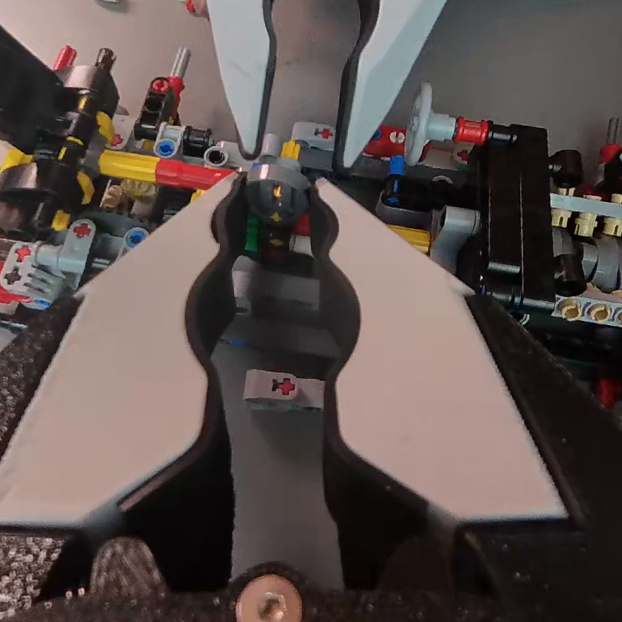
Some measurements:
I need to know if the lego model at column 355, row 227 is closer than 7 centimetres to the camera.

No

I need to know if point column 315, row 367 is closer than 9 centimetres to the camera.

No

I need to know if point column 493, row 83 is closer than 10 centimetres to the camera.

No

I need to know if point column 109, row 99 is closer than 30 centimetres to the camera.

Yes

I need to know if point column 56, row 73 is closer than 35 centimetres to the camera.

Yes

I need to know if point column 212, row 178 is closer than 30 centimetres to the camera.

Yes

